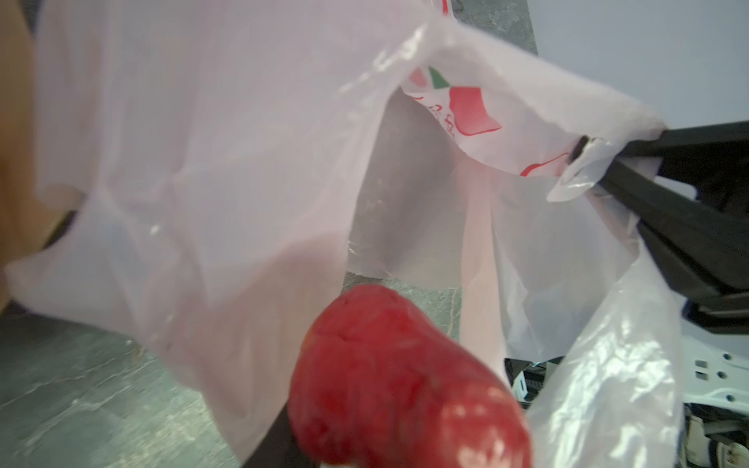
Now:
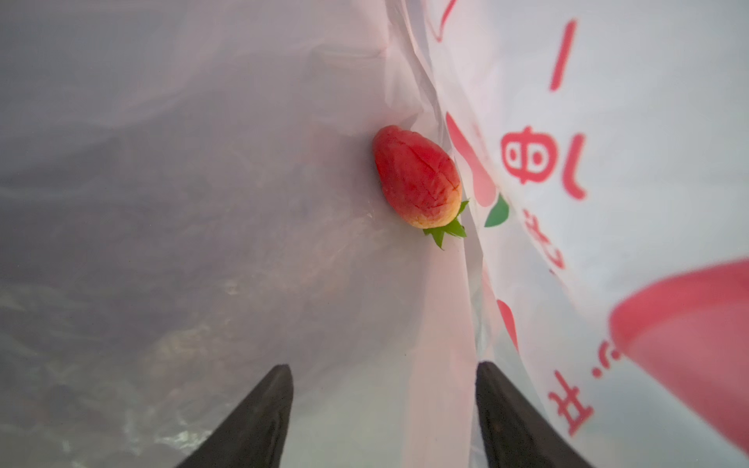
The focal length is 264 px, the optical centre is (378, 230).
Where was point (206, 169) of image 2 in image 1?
[394, 116]
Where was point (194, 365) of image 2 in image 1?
[386, 193]
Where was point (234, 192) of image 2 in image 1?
[401, 127]
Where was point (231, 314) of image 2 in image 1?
[399, 178]
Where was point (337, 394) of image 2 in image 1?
[438, 246]
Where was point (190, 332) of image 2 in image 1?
[386, 178]
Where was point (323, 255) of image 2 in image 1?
[432, 168]
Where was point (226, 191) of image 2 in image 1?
[399, 126]
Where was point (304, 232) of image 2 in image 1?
[425, 153]
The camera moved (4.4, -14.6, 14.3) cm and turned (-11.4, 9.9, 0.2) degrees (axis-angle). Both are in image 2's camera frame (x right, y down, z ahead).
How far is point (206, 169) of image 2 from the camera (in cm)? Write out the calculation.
In image 1: (394, 116)
Lens distortion: small
Corrected for the turn = (394, 116) rotated by (11.4, -9.9, -0.2) degrees = (347, 46)
Disparity in x = 347 - 206 = 141 px
Pixels from centre = 347 - 378 = -31 px
Depth = (focal length · move right - pixels from centre · move ahead) / disparity = (264 · 4.4 - (-31) · 14.3) / 141 = (1161.6 - (-443.3)) / 141 = 1604.9 / 141 = 11.4 cm
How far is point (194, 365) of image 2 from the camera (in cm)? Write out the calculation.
In image 1: (386, 193)
Lens distortion: small, but non-square pixels can throw off triangulation
Depth ≈ 11.7 cm
